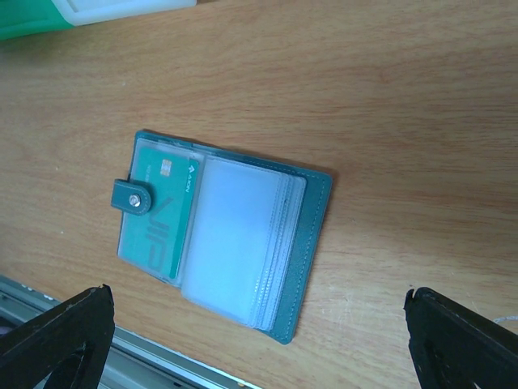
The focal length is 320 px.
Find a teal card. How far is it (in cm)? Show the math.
Position in the image: (154, 235)
Edges: (146, 266), (168, 153)
Apparent size = √((168 - 146)² + (266 - 153)²) = 115 px
True size ≈ 8.4 cm
Distance = focal length × true size / apparent size = 320 × 8.4 / 115 = 23.4 cm
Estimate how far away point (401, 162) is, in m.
0.16
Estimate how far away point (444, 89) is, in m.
0.15
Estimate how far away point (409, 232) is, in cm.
16.1
